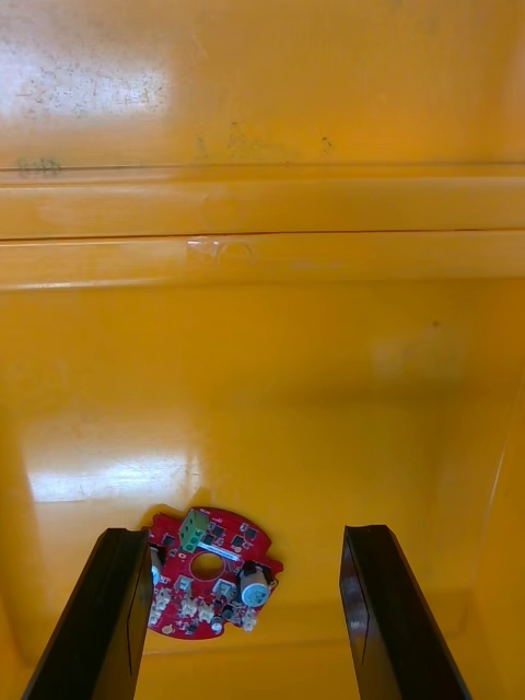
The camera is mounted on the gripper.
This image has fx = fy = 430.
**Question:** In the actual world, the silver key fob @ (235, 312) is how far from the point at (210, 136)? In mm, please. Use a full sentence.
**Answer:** I don't see the silver key fob anywhere in the frame.

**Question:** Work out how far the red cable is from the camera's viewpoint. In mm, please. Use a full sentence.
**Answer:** I can't answer that: there isn't a red cable in the photo.

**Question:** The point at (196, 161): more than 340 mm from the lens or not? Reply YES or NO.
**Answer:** NO.

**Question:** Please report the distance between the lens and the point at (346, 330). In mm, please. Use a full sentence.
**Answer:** Seen from the camera, the point at (346, 330) lies at a depth of 210 mm.

